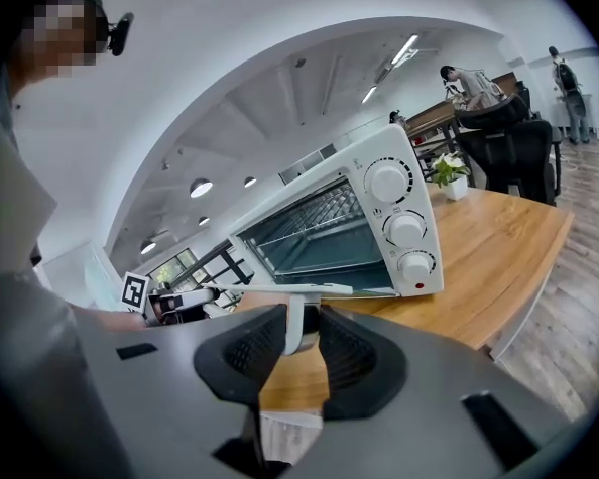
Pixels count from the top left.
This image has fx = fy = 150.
Operator: What distance separates the surface at (x=174, y=238) from the door handle at (x=294, y=330)?
Robot: about 289.4 inches
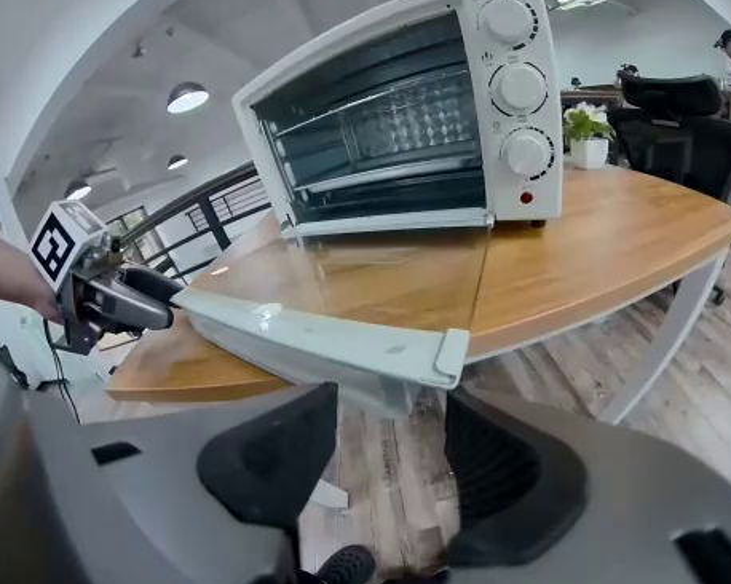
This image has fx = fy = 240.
Operator: What distance separates the surface at (x=444, y=224) from the potted plant at (x=588, y=128)?
Robot: about 18.2 inches
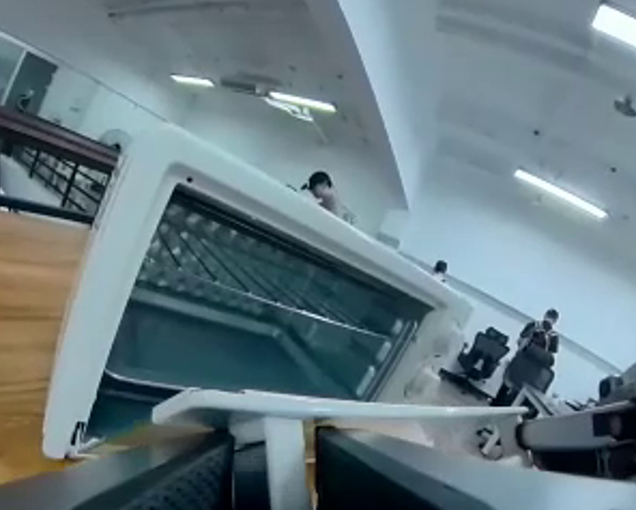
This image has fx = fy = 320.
Operator: What distance separates the door handle at (x=282, y=500) from the surface at (x=177, y=97)?
Robot: about 263.7 inches
